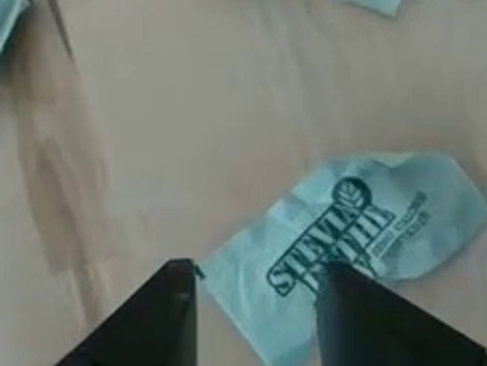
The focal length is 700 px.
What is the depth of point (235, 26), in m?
0.16
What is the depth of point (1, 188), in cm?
18.1
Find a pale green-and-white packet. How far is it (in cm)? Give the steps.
Position in the image: (384, 209)
Opposite edges: (235, 324), (453, 160)
Apparent size = sqrt((453 - 235)^2 + (324 - 160)^2) = 273 px
Physical size ≈ 5.9 cm
Distance from the camera = focal length * physical size / apparent size = 700 * 5.9 / 273 = 15.1 cm
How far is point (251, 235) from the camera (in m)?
0.16
